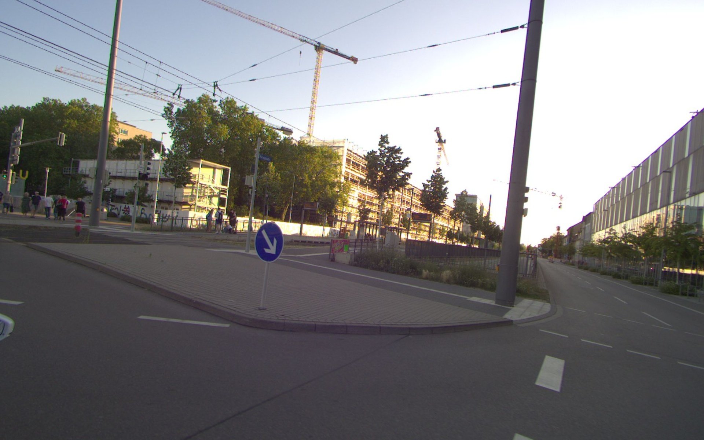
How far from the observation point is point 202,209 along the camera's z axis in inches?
2014

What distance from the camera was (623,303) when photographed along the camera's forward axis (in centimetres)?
1594

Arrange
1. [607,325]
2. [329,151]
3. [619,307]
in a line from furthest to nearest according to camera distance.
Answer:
[329,151]
[619,307]
[607,325]

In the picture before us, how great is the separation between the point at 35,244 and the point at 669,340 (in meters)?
16.3

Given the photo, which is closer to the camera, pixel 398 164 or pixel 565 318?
pixel 565 318

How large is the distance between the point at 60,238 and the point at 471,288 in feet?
47.9

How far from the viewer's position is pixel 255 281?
7757mm

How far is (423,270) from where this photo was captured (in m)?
15.8

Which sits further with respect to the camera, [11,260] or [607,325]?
[607,325]

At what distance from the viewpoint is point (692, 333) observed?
32.6 ft

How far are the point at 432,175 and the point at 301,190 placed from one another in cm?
4005

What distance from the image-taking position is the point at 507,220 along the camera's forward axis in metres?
9.71

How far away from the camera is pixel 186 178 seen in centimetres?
2500

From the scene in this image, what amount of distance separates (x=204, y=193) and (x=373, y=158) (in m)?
40.8

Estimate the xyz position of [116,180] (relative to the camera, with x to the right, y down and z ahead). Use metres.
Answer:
(-37.22, -7.50, 56.74)

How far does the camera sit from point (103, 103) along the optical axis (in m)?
20.6

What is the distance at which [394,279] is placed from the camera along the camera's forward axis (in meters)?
12.4

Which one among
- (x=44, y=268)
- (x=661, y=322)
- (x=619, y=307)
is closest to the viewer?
(x=44, y=268)

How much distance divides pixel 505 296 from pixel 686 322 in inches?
318

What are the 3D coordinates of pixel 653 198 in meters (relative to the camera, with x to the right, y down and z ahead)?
(40.86, -4.14, 49.30)

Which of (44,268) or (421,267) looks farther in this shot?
(421,267)

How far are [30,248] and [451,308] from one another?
408 inches

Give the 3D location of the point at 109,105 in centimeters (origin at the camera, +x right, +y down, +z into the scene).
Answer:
(-1404, -692, 2084)
